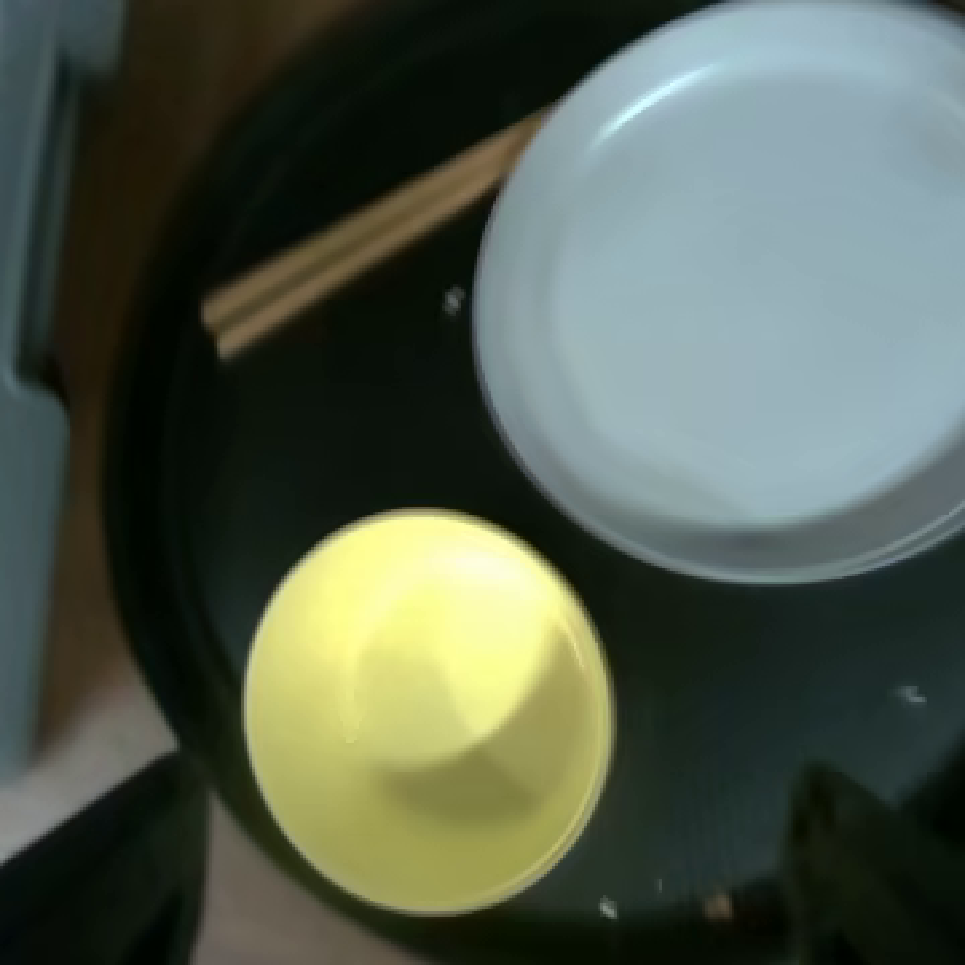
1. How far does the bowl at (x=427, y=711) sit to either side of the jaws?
23 millimetres left.
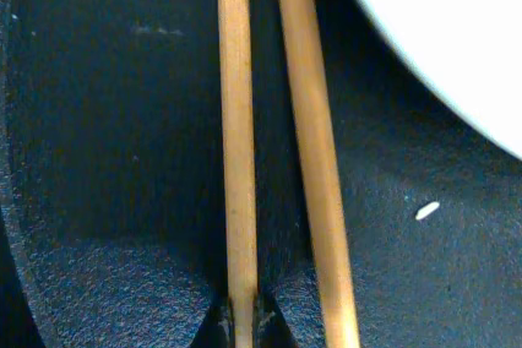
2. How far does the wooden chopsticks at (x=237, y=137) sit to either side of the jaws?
2 millimetres left.
